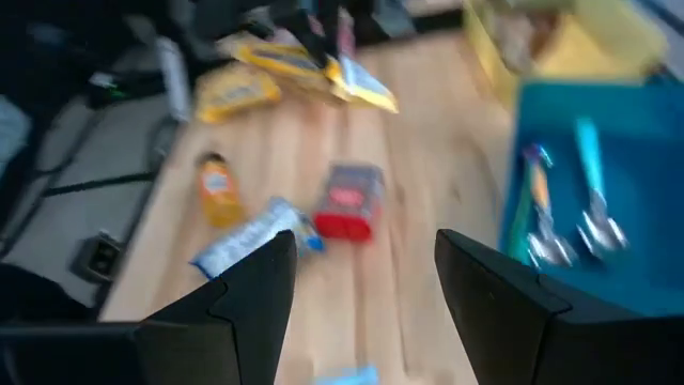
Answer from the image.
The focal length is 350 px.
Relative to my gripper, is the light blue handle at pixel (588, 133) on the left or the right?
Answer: right
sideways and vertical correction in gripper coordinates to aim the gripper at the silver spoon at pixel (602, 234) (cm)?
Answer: right by 24.6, down by 10.3
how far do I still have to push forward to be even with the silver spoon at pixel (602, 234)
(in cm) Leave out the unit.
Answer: 20.8
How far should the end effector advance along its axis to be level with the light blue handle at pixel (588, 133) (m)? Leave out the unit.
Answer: 0.319
